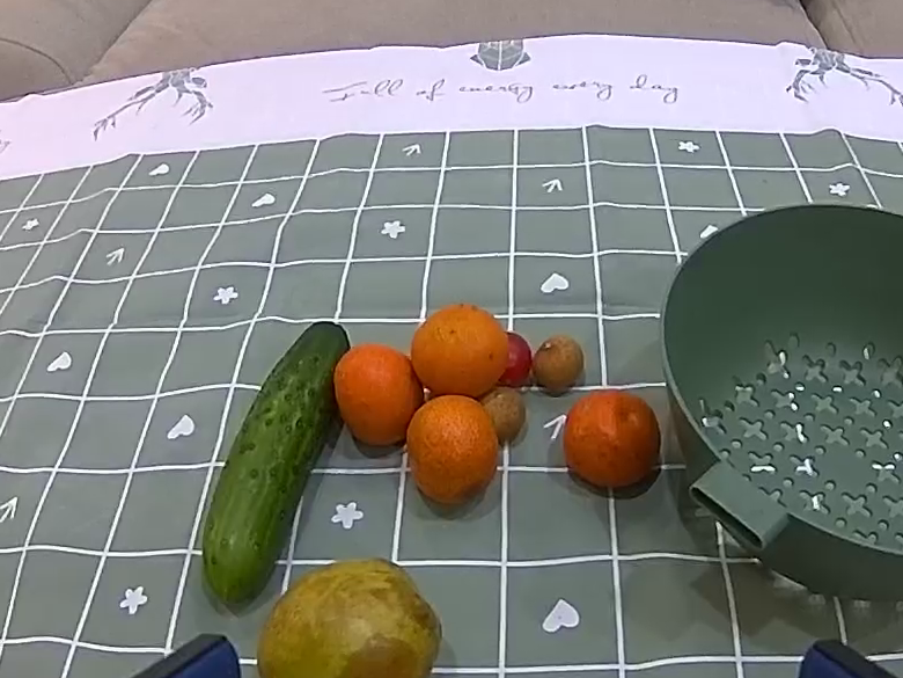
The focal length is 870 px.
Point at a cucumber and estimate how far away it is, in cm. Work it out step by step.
Pixel: (287, 424)
Edges: (233, 443), (306, 475)
Size in the image = sqrt((306 - 233)**2 + (475 - 443)**2) = 80 px
Physical size ~ 3.6 cm
Depth = focal length * physical size / size in the image = 870 * 3.6 / 80 = 39.1 cm
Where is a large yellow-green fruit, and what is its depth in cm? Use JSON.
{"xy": [351, 639], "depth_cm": 28.6}
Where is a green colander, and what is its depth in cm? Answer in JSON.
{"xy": [885, 414], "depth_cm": 41.1}
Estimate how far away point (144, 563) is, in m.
0.370
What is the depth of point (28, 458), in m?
0.413
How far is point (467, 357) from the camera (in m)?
0.379
